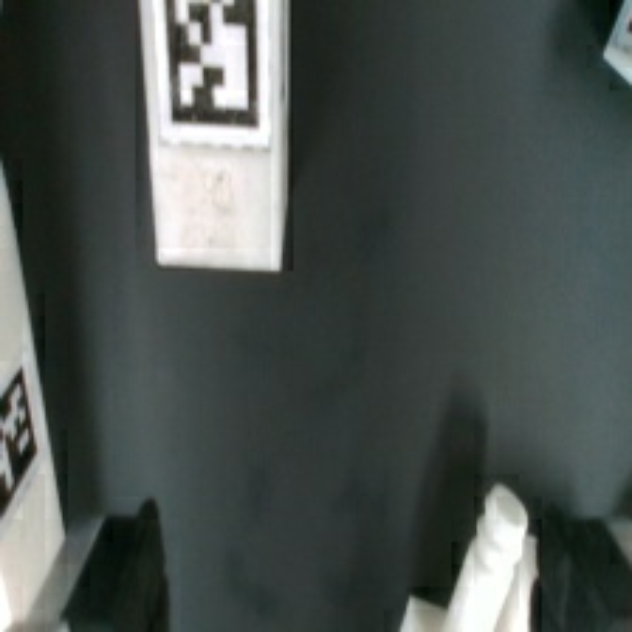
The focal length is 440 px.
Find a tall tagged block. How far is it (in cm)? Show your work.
Location: (215, 71)
Edges: (150, 135), (286, 135)
Size in pixels = 286 − 150 = 136 px
Real size ≈ 3.1 cm
Distance from the camera = focal length × real size / size in pixels = 440 × 3.1 / 136 = 10.0 cm
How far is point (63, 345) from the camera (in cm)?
15.2
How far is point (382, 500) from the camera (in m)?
0.169
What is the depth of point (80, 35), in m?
0.126
